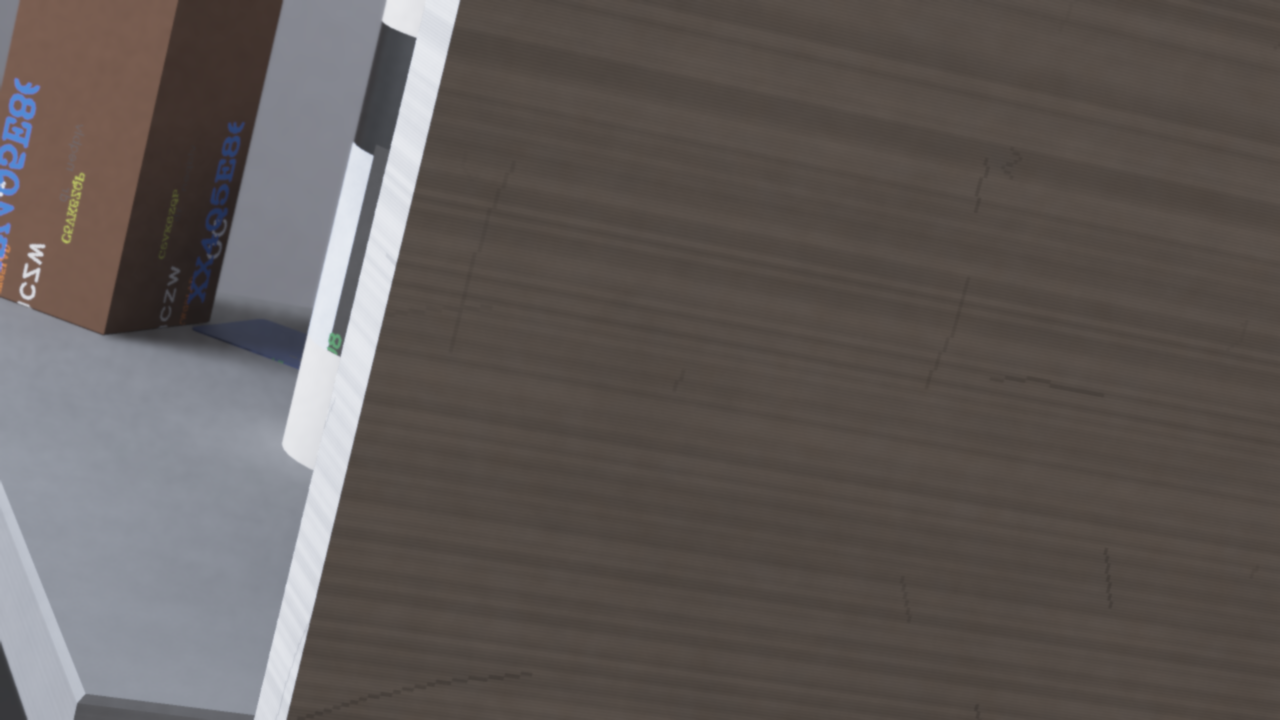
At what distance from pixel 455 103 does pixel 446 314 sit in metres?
0.038

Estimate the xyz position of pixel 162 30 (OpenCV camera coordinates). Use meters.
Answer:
(-0.175, -0.120, 1.118)

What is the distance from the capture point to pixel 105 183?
113.4cm

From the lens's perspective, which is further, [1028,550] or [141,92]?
[141,92]

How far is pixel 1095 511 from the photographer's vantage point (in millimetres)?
591

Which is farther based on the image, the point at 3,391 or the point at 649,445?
the point at 3,391

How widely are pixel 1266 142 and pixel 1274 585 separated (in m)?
0.091

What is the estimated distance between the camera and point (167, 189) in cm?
114.8

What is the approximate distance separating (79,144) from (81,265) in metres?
0.045

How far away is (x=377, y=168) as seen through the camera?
1011 mm

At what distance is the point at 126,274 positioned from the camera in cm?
114.0

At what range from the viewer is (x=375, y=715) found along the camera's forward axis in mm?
555

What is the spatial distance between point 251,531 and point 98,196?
0.240 meters

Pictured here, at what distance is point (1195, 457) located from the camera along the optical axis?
59.5cm

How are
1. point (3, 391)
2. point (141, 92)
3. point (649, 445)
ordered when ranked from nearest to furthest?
point (649, 445), point (3, 391), point (141, 92)

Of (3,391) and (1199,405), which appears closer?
(1199,405)

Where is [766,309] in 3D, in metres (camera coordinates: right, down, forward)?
(0.023, -0.009, 0.558)

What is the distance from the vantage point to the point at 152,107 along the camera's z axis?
1.123 metres

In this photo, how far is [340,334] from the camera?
1.021 meters

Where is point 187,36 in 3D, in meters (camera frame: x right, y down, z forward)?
(-0.167, -0.119, 1.127)

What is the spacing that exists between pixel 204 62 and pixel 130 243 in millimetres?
73

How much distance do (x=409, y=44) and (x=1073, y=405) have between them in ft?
1.513

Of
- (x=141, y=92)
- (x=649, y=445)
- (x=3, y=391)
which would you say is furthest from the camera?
(x=141, y=92)
